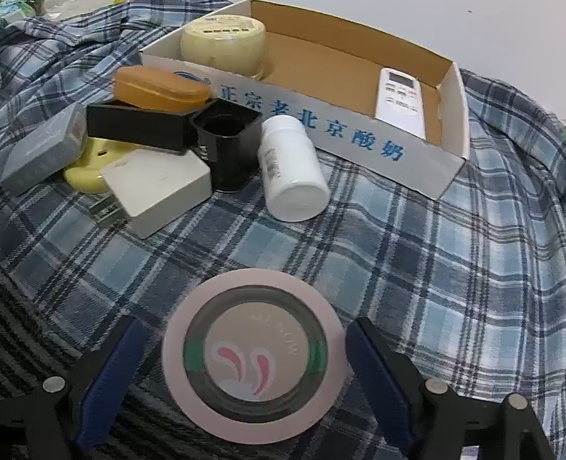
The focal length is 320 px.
Q: which of the surface at 190,46 and the pink-rimmed round tin at 254,350 does the camera see from farther away
A: the surface at 190,46
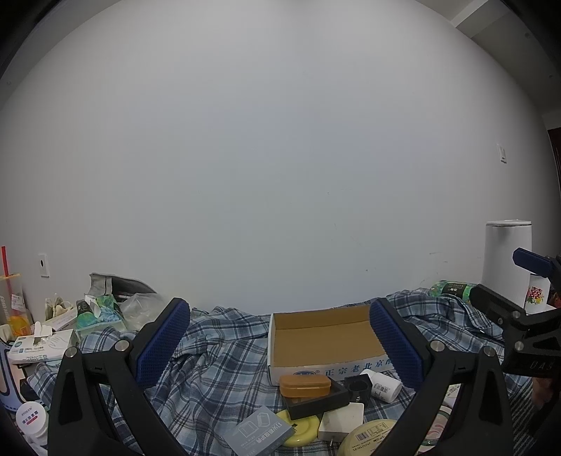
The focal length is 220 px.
Q: which of the shallow black tray at 317,403 and the blue plaid cloth at 217,354 does the camera see from farther away
A: the blue plaid cloth
